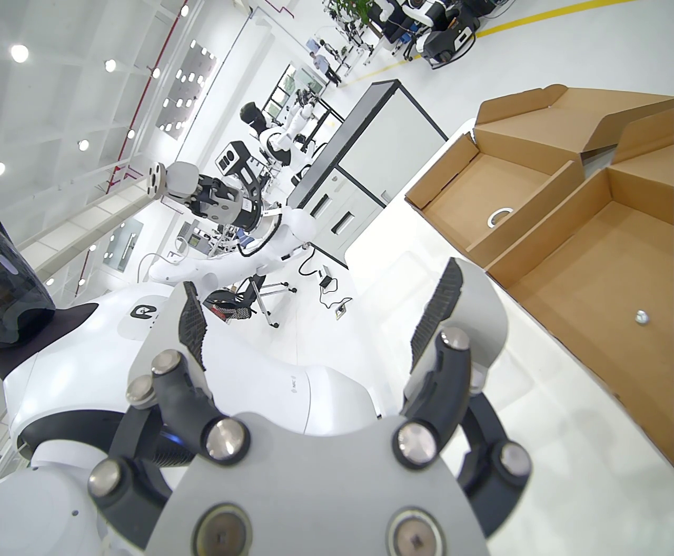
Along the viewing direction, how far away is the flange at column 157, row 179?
about 36.3 centimeters

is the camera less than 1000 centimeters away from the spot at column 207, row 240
yes

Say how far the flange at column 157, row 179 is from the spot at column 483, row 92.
about 255.7 centimeters

